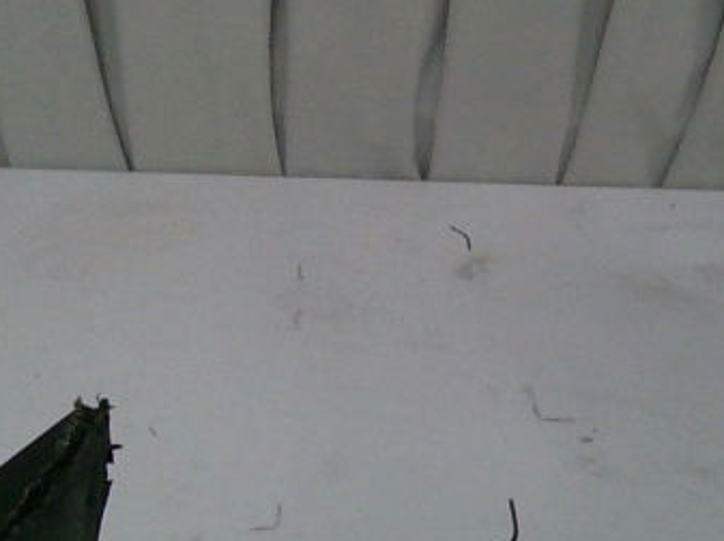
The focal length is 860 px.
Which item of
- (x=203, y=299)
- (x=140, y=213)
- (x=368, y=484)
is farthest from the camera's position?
(x=140, y=213)

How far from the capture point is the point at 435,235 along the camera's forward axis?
24.95 inches

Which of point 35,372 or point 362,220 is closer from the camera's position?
point 35,372

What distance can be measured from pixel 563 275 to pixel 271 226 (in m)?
0.214

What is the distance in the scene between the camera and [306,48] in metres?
0.622

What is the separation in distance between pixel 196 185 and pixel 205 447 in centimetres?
28.8

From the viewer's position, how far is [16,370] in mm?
499

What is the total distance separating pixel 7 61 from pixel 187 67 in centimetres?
13.1

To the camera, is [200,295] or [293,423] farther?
[200,295]

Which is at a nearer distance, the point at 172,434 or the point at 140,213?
the point at 172,434

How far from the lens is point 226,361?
0.511 meters

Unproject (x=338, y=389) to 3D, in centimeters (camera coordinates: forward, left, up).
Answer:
(49.4, 1.4, -6.8)

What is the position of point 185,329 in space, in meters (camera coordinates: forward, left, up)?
(0.535, 0.109, -0.036)

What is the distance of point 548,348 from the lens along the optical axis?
1.735 feet

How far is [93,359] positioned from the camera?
51.0 cm

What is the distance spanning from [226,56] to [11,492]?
57.5cm

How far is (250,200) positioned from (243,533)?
31.9 cm

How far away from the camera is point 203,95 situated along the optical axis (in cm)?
64.8

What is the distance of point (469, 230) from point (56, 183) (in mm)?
329

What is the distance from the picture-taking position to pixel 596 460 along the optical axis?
1.483 ft

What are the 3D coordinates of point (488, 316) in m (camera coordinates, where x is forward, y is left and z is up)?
(0.554, -0.082, -0.029)

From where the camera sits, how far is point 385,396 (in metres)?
0.489

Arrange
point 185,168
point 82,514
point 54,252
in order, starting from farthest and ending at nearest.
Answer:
1. point 185,168
2. point 54,252
3. point 82,514
